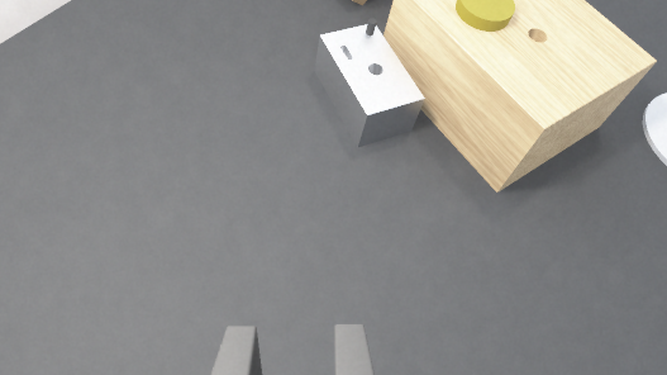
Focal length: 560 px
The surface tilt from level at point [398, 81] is 0°.
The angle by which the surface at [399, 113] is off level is 90°.
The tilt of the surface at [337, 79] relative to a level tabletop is 89°.
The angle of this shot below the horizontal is 58°.
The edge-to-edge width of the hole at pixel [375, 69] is 1.0cm.
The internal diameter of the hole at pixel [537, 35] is 1.3cm.
